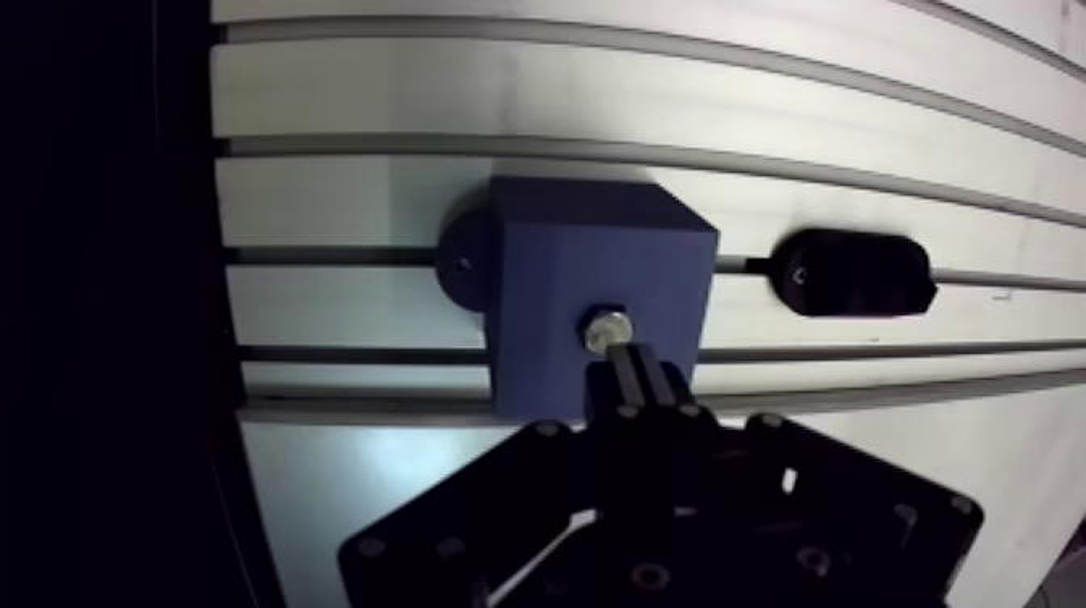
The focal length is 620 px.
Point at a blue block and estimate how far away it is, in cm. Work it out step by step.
Location: (605, 246)
Edges: (494, 298), (707, 303)
Apparent size = sqrt((707 - 494)^2 + (303 - 298)^2) = 213 px
True size ≈ 7.6 cm
Distance from the camera = focal length * true size / apparent size = 620 * 7.6 / 213 = 22.1 cm
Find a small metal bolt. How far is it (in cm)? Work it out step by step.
Location: (608, 322)
Edges: (583, 342), (630, 320)
Apparent size = sqrt((630 - 583)^2 + (342 - 320)^2) = 52 px
True size ≈ 1.8 cm
Distance from the camera = focal length * true size / apparent size = 620 * 1.8 / 52 = 21.5 cm
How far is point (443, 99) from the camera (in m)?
0.243
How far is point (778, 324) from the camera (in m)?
0.305
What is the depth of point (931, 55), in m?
0.251
